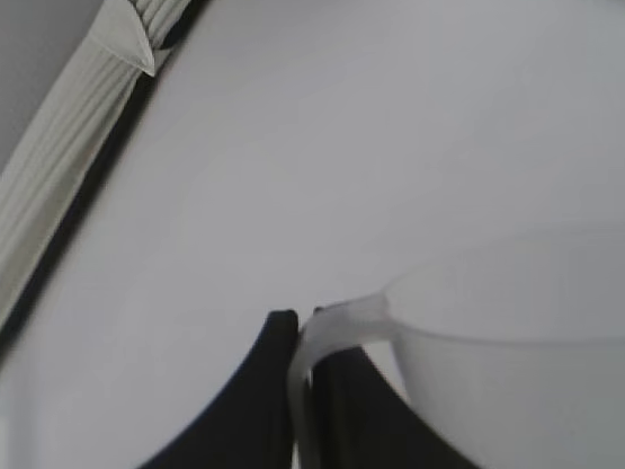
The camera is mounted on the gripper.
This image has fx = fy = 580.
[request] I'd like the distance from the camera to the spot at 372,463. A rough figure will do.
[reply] 7 centimetres
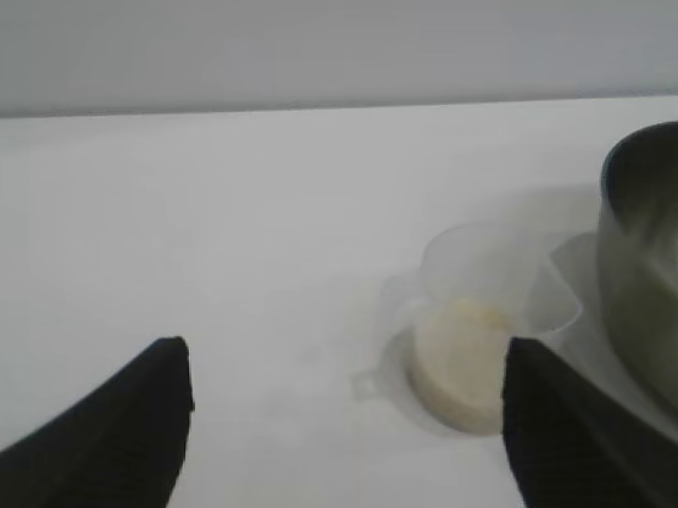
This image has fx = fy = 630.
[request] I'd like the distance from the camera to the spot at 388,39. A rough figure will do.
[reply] 52 centimetres
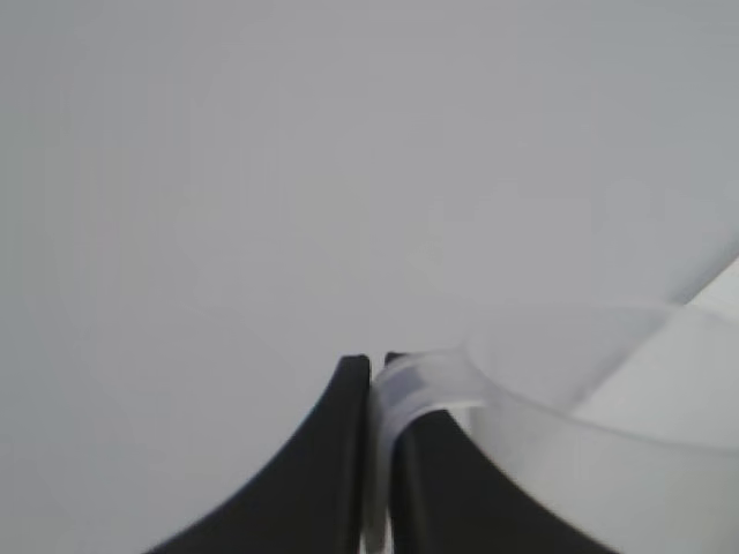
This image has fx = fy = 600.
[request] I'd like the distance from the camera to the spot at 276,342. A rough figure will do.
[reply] 44 centimetres
